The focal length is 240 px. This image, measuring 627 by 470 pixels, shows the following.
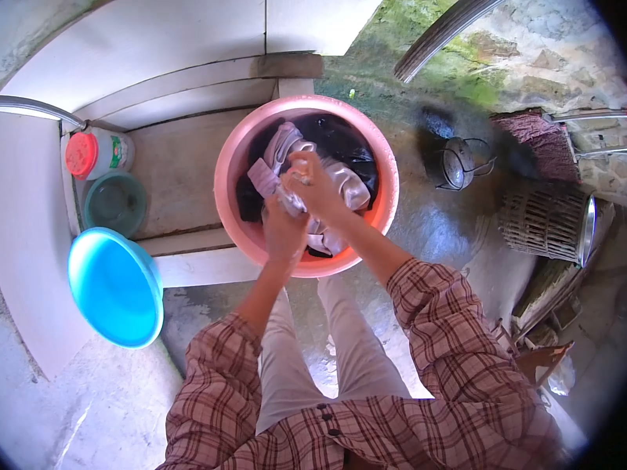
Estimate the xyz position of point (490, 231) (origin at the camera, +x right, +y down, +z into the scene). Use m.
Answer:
(1.151, -0.001, 1.260)

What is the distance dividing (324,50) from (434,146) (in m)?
0.82

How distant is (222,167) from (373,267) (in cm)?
35.0

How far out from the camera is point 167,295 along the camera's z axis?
3.281ft

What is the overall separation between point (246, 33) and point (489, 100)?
1.04m

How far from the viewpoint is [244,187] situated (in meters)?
0.52

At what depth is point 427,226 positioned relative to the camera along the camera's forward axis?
3.712 feet

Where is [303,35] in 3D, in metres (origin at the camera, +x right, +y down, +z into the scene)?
(-0.012, -0.481, 0.435)

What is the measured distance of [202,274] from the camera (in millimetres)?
645

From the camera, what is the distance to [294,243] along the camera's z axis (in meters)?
0.38

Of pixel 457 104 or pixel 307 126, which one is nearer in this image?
pixel 307 126

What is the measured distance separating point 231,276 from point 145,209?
436mm

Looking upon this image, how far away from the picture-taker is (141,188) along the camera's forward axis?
692 mm

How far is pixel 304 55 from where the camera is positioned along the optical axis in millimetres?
527

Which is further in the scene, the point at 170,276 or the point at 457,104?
the point at 457,104

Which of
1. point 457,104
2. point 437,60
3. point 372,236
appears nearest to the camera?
point 372,236

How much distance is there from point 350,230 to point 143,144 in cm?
81.8

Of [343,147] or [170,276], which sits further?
[170,276]

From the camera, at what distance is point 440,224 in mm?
1175

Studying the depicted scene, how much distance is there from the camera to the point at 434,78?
0.70m

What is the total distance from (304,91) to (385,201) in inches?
13.88

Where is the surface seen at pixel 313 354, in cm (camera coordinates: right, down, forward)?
(1.0, 63.4, 117.4)

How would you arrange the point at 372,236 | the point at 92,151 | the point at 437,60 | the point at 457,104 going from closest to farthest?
1. the point at 372,236
2. the point at 92,151
3. the point at 437,60
4. the point at 457,104
